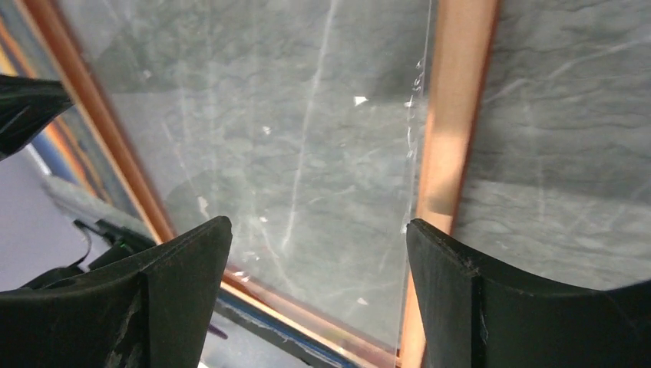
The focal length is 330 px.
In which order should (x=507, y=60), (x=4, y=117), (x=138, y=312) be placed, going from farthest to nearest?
(x=4, y=117)
(x=507, y=60)
(x=138, y=312)

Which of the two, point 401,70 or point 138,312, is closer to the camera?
point 138,312

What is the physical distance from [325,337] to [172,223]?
0.719 feet

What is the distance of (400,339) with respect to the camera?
278 mm

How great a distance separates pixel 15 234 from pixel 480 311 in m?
0.848

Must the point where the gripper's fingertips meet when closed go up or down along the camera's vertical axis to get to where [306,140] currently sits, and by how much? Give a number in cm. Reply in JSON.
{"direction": "up", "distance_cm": 4.4}

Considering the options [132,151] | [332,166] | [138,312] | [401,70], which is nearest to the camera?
[138,312]

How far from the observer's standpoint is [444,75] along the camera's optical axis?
13.3 cm

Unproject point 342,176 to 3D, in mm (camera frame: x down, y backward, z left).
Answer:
(-4, -204, -6)

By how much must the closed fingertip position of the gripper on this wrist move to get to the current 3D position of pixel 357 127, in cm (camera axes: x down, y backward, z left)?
(-4.8, -2.7, -1.9)

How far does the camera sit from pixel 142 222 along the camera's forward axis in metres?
0.456

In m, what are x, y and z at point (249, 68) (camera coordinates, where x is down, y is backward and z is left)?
(-0.066, -0.192, 0.048)

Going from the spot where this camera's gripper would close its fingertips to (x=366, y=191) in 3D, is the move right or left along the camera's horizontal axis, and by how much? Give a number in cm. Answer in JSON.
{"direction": "right", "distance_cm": 2.7}

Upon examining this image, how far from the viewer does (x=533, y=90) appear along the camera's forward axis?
0.124 meters

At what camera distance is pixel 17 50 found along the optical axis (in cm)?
33.8

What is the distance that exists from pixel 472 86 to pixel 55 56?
328 mm

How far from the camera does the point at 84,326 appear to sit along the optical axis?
6.1cm

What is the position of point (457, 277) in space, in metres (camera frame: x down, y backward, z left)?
(0.025, -0.088, -0.033)

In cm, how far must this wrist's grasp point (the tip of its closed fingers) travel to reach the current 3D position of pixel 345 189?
6.3

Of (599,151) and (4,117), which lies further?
(4,117)

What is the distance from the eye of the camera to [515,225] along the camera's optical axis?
0.529 feet

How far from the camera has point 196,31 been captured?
0.643ft

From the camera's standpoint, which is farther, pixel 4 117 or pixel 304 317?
pixel 304 317

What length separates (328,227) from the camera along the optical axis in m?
0.240

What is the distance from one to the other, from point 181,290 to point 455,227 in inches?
5.46

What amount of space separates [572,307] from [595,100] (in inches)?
4.03

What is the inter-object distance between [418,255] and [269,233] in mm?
184
